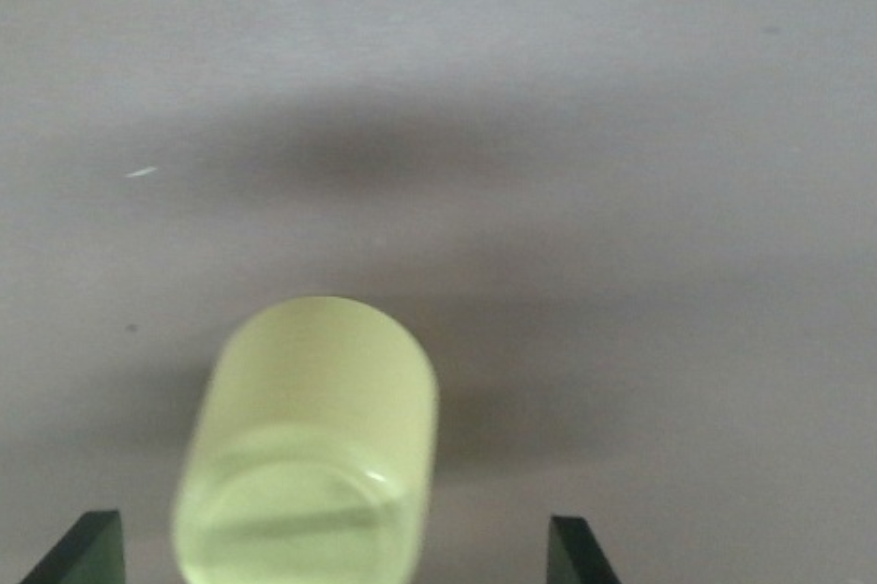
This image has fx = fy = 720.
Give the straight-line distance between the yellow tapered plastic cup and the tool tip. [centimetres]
1.2 centimetres
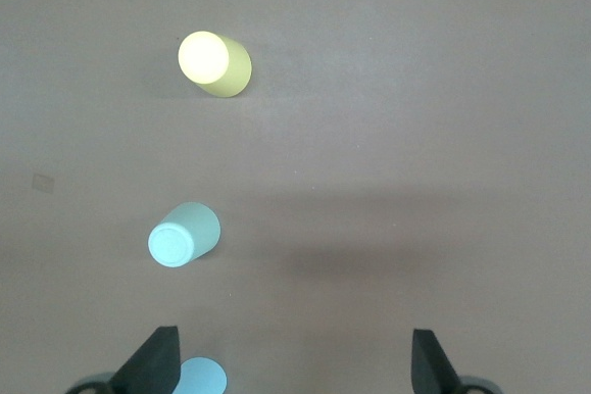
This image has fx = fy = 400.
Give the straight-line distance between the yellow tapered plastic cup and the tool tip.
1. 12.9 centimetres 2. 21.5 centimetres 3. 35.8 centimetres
3. 35.8 centimetres
